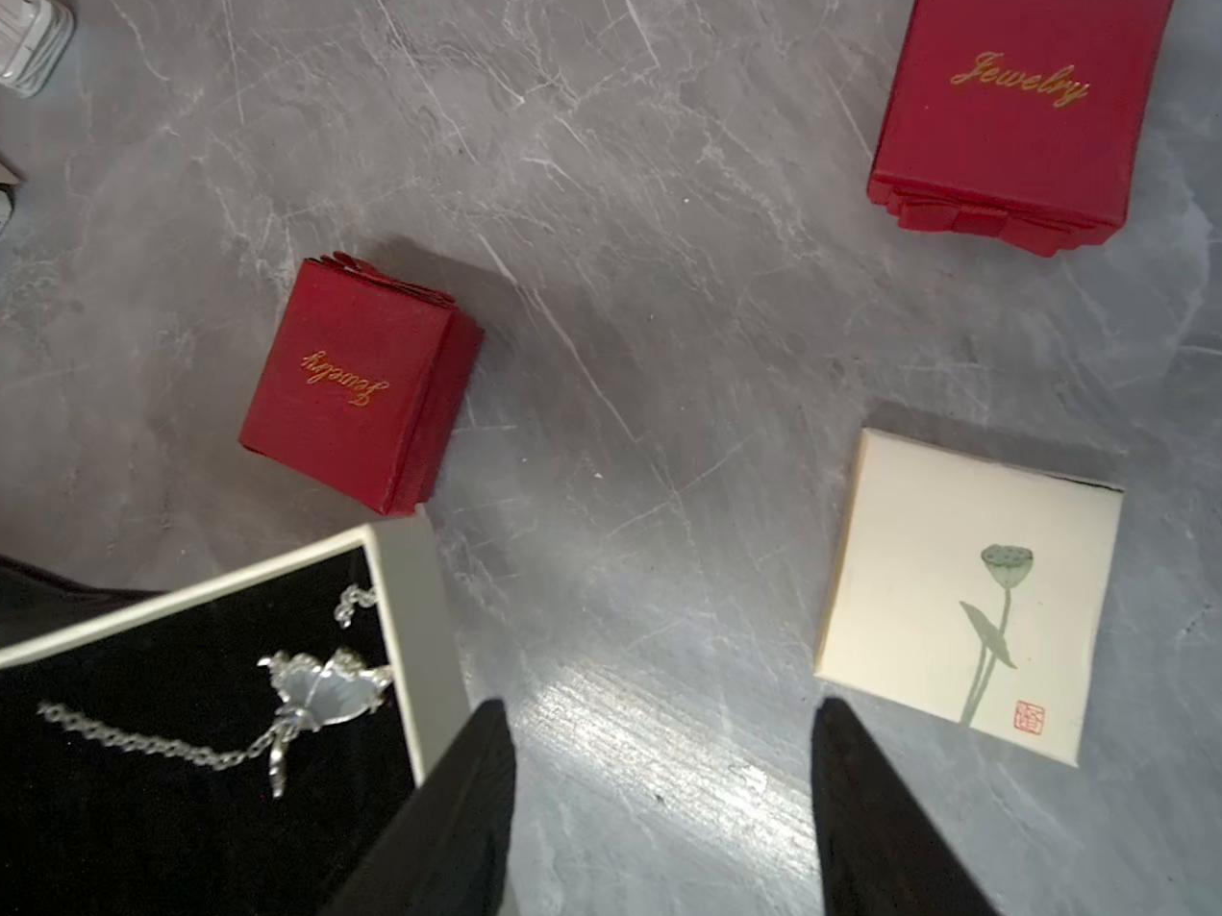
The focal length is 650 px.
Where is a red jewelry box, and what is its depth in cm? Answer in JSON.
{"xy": [364, 378], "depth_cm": 28.0}
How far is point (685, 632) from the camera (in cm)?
27.1
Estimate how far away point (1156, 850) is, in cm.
22.5
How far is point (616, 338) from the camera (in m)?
0.29
